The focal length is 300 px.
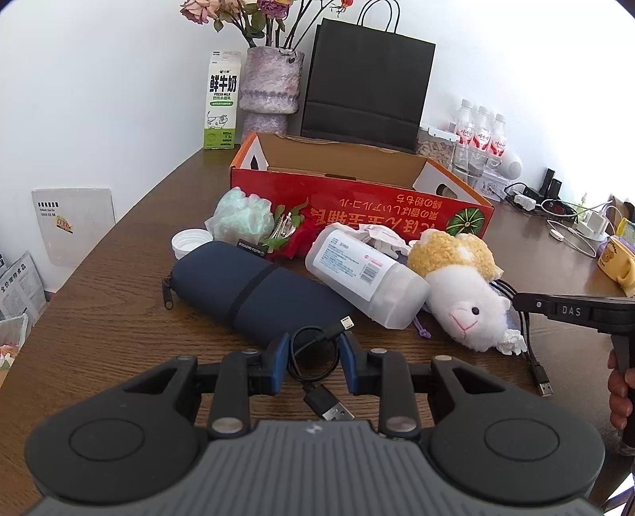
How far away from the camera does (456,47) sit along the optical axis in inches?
21.55

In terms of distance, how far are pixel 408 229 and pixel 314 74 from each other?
411 millimetres

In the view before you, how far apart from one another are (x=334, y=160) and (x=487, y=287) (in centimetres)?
37.1

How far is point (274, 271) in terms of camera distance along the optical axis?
0.713ft

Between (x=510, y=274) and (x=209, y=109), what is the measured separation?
2.113 feet

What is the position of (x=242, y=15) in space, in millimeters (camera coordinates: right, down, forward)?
(-149, -510, 428)

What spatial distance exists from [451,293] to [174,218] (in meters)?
0.308

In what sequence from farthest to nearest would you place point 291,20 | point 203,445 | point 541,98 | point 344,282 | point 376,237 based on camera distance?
1. point 541,98
2. point 291,20
3. point 376,237
4. point 344,282
5. point 203,445

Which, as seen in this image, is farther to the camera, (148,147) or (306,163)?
(148,147)

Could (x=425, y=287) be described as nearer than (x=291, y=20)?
Yes

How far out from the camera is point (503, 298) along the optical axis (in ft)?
0.687

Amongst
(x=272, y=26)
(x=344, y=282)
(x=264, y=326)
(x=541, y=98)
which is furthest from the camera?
(x=541, y=98)

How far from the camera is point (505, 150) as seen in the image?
26.91 inches

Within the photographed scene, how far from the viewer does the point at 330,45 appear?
48.9 centimetres

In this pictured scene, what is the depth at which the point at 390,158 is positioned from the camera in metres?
0.506

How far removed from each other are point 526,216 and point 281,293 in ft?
2.261

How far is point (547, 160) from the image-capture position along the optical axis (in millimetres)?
711

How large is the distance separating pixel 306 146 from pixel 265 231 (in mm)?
287

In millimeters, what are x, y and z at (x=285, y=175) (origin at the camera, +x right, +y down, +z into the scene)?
(-30, -91, 288)

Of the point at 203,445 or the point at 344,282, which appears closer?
the point at 203,445

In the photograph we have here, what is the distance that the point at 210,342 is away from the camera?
19.3 centimetres

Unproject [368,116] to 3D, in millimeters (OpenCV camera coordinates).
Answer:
(114, -321, 572)

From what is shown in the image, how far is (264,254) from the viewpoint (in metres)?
0.250
